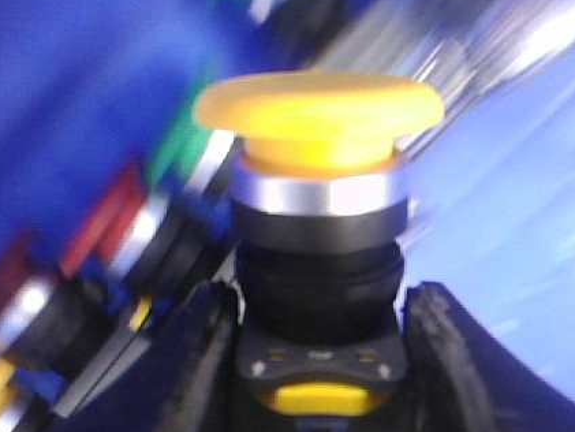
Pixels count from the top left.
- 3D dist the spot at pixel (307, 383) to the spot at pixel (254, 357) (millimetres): 10
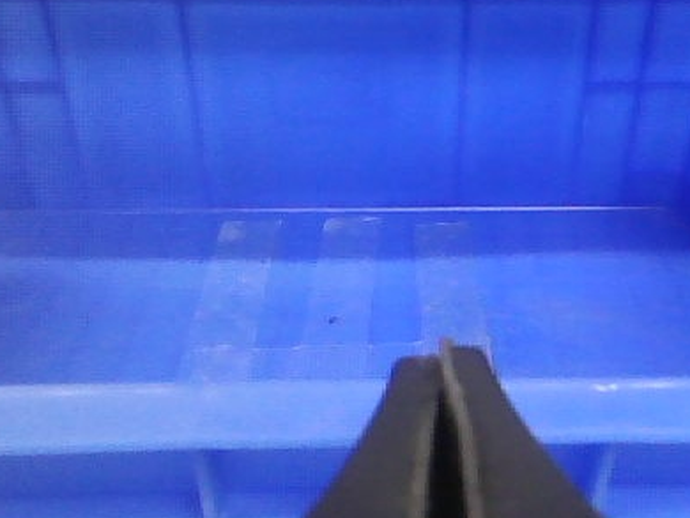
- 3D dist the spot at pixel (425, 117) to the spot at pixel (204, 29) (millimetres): 115
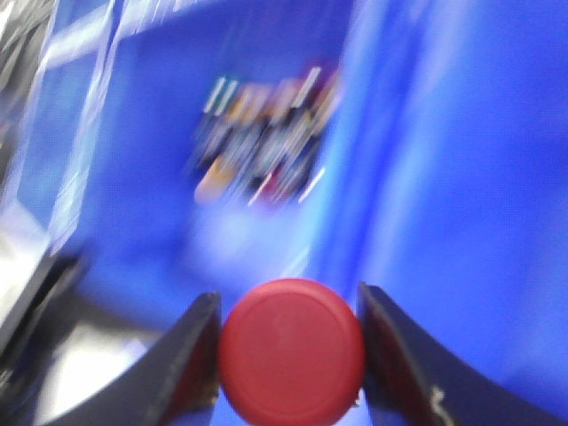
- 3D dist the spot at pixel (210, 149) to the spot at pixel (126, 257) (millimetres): 175
